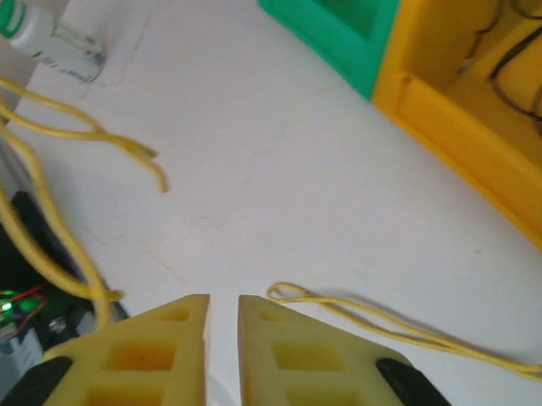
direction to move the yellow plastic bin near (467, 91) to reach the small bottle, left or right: left
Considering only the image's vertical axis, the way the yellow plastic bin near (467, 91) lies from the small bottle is down.
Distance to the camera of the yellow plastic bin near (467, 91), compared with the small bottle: closer.
